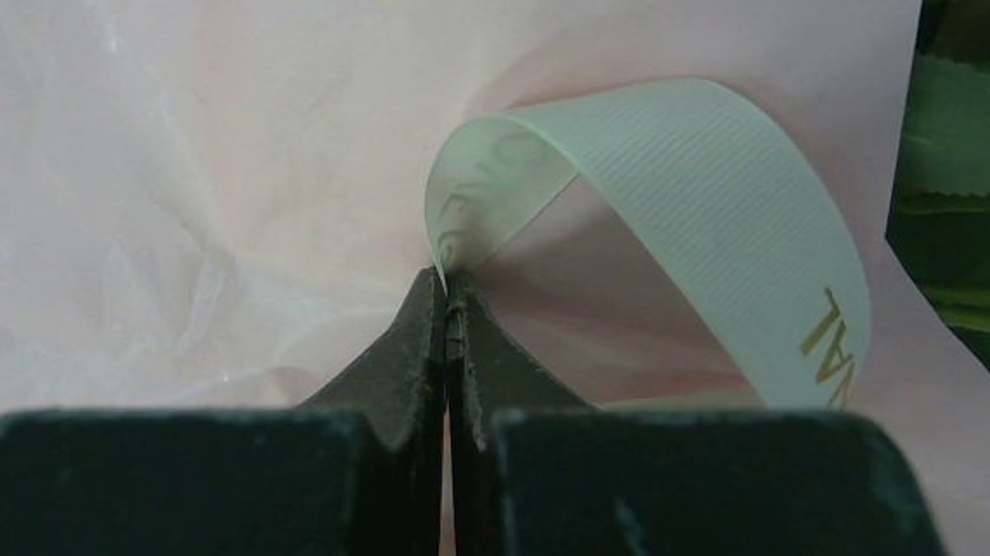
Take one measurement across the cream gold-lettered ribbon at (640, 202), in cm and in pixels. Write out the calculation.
True size ≈ 8.1 cm
Edge pixels: (459, 128), (867, 295)
Size in pixels = √((867 - 459)² + (295 - 128)²) = 441 px
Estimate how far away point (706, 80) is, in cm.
12.5
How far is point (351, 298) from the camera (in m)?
0.161
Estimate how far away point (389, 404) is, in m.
0.078
